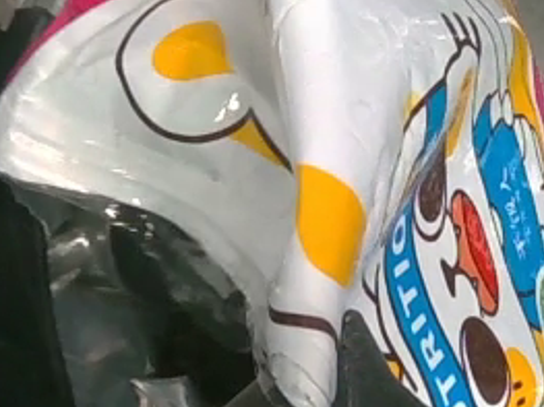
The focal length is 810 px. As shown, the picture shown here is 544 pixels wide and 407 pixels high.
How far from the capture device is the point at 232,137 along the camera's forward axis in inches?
5.32

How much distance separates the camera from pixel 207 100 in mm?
137

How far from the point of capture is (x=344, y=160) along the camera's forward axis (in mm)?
126

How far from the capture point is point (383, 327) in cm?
15.6

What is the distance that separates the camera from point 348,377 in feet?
0.350

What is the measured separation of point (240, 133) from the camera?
0.136m

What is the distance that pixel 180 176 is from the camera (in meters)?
0.131

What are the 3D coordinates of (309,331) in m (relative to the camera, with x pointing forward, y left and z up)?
(0.109, -0.005, -0.017)

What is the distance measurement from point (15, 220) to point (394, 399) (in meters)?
0.143

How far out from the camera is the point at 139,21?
14.6 centimetres

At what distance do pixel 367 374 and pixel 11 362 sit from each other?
14.0 cm

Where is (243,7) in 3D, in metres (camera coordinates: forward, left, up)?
(0.149, 0.005, 0.036)

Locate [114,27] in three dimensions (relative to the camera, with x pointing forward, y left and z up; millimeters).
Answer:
(145, 27, 31)

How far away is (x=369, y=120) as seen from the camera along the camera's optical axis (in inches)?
5.18

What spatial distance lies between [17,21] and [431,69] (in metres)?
0.102
